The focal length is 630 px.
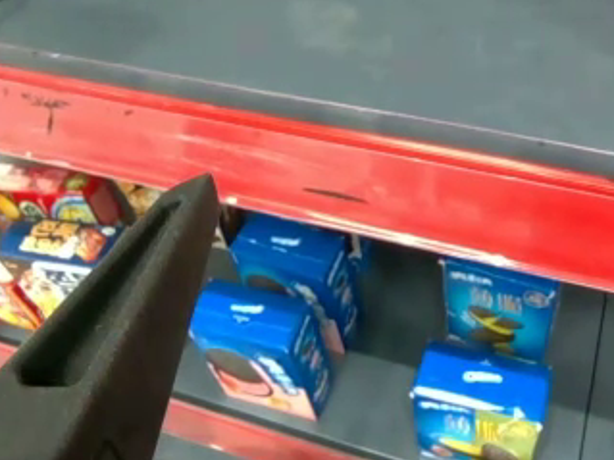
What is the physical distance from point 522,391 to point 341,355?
0.204 meters

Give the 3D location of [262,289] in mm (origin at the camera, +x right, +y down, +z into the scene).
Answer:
(-35, 50, 547)

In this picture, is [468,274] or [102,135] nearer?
[102,135]

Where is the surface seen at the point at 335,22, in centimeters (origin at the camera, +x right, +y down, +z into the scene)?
(1.3, -9.1, 27.6)

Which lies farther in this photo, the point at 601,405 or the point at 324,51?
the point at 601,405

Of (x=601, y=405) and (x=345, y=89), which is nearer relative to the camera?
(x=345, y=89)

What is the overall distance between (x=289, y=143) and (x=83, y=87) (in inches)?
3.79

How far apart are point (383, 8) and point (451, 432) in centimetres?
35.0

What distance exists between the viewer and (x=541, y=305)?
50.6 centimetres

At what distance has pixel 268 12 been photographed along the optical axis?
0.949ft

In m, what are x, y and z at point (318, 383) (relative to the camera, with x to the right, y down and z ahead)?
(0.012, 0.138, 0.574)

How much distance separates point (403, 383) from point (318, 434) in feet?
0.292

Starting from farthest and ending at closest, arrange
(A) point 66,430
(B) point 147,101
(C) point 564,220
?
1. (B) point 147,101
2. (C) point 564,220
3. (A) point 66,430

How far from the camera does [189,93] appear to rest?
26.9 cm

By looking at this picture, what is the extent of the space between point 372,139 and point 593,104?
82 millimetres

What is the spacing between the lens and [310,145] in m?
0.242

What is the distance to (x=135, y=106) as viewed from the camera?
27.1 centimetres

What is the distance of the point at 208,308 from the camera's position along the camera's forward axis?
54.1 centimetres

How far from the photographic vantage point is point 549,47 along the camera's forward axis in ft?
0.781

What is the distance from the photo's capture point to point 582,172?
0.203m

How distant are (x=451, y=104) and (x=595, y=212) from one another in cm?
6.6

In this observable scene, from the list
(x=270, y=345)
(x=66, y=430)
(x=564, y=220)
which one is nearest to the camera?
(x=66, y=430)

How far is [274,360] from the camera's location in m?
0.527
